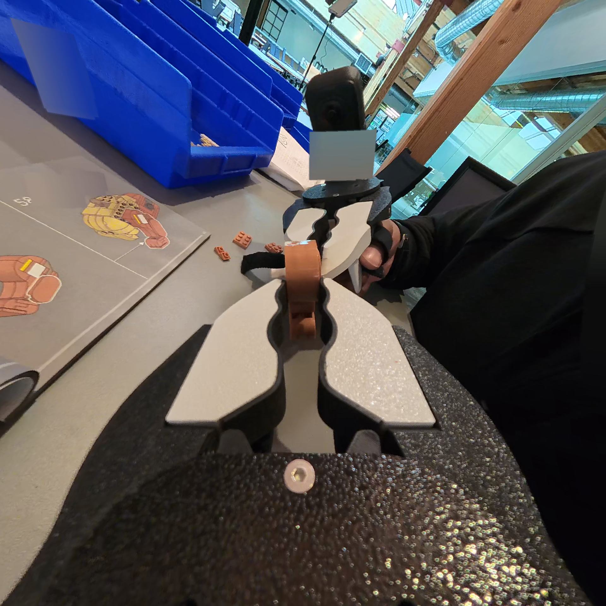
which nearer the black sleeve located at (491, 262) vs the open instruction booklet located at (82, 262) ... The open instruction booklet
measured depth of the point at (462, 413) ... 0.065 meters
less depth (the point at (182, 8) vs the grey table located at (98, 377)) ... The grey table located at (98, 377)
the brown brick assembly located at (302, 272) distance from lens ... 0.122 meters
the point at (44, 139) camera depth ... 0.222 meters
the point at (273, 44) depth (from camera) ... 4.702 meters
